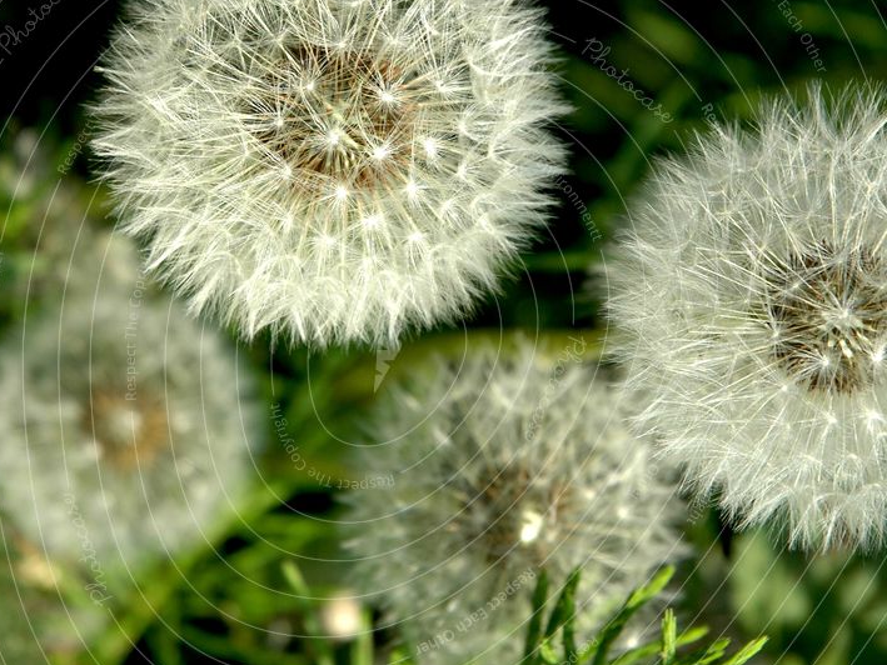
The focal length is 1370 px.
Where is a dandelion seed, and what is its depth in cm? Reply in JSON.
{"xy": [333, 116], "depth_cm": 14.4}
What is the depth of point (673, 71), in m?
0.171
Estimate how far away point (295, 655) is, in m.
0.183
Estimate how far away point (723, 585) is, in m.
0.171
